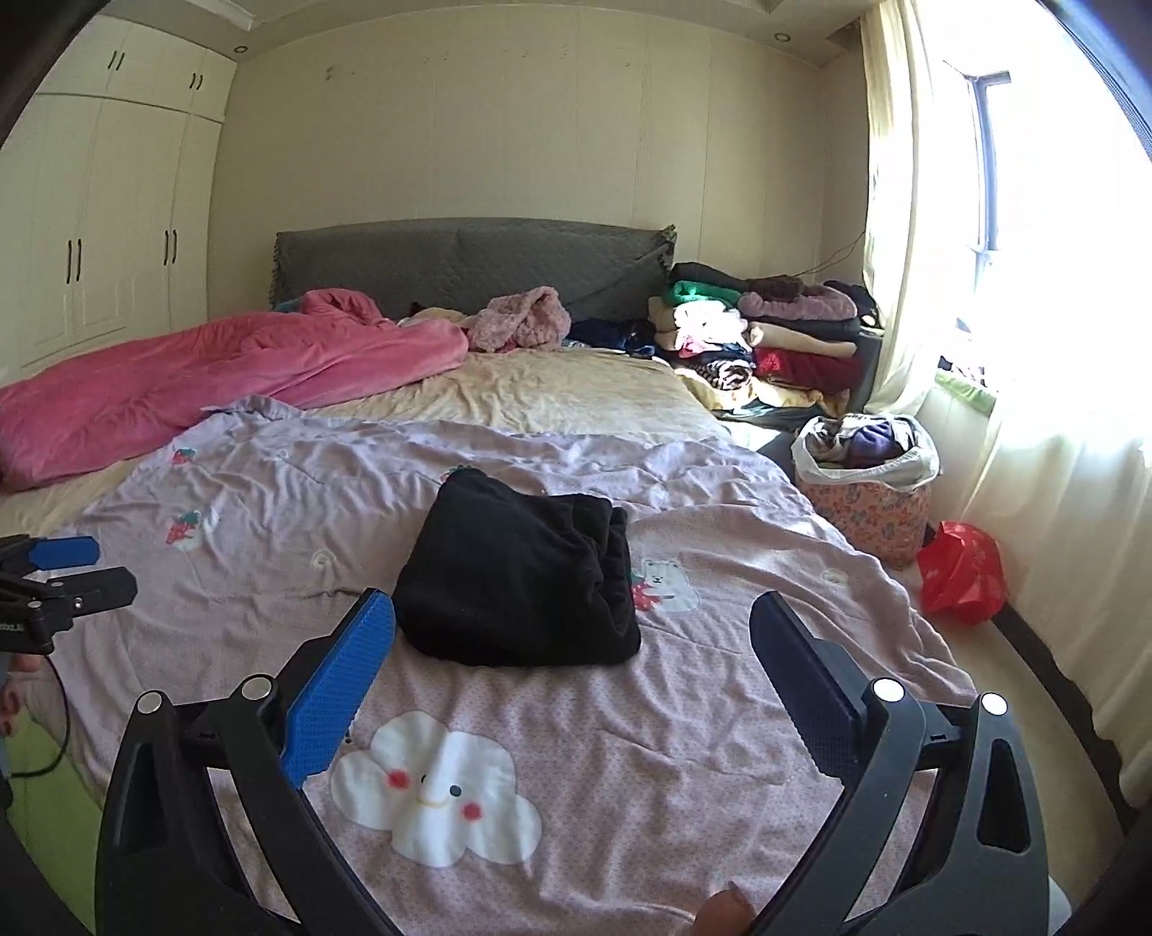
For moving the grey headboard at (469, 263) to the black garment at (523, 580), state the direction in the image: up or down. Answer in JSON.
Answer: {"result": "down"}
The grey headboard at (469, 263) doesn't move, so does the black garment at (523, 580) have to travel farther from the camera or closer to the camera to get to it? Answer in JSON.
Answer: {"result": "farther"}
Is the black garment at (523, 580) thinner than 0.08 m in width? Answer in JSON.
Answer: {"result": false}
